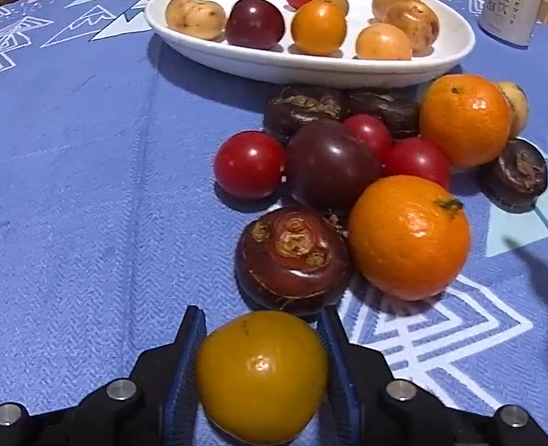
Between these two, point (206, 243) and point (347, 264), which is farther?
point (206, 243)

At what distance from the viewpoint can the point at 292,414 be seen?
87mm

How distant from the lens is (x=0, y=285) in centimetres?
13.4

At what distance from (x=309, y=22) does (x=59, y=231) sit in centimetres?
19.0

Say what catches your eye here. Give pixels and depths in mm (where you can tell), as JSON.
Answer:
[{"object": "white oval plate", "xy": [203, 51], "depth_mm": 196}, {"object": "yellow-orange tomato", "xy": [260, 376], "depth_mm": 88}, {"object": "dark plum", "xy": [331, 166], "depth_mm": 143}, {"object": "dark water chestnut", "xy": [292, 257]}]

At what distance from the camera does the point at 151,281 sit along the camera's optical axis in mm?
142

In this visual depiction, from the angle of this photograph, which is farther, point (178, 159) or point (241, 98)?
point (241, 98)

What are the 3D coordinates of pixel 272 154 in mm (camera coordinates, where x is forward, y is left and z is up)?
(156, 0, 28)

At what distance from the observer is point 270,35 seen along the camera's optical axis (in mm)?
227

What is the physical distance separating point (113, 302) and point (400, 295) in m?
0.105

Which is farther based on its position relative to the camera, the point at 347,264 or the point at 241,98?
the point at 241,98

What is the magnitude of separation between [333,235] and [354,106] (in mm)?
83

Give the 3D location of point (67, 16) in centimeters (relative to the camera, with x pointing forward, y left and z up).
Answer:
(34.6, 23.1, 23.5)

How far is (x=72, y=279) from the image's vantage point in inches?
5.50

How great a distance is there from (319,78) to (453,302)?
0.425 ft

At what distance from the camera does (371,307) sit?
0.139 meters

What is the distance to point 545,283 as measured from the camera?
0.472 ft

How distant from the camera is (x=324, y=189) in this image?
145 millimetres
